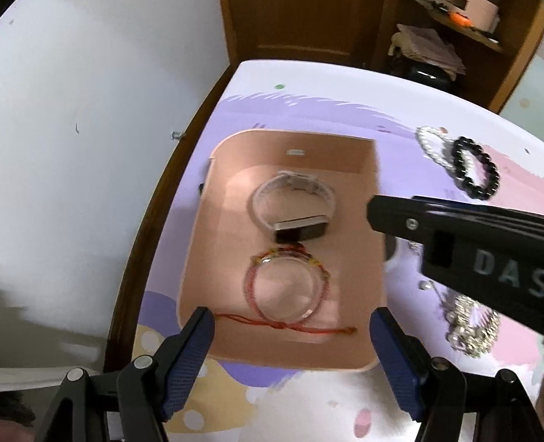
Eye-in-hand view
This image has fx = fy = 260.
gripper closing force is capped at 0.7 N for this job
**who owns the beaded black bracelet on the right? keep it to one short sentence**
i can't tell who owns it from a photo.

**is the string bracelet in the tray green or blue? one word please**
red

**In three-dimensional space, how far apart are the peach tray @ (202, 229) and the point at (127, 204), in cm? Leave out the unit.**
79.9

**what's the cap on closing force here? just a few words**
0.7 N

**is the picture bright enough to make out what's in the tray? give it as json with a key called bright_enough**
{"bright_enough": true}

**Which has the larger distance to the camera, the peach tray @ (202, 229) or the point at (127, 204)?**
point at (127, 204)

